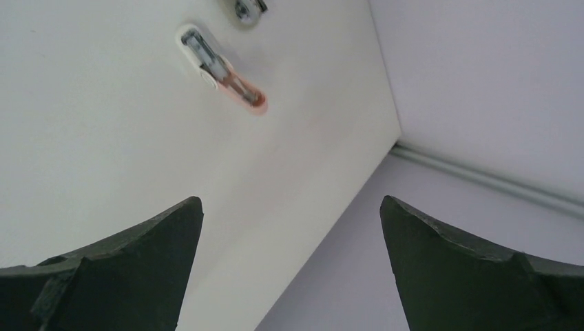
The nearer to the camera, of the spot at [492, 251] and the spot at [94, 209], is the spot at [492, 251].
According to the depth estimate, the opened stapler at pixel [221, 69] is 307 mm from the camera.
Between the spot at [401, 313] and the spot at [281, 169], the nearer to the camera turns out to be the spot at [281, 169].
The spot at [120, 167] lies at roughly 291 mm from the camera.
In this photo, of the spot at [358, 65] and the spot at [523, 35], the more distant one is the spot at [358, 65].
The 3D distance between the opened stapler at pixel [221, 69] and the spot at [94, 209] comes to 188 mm.
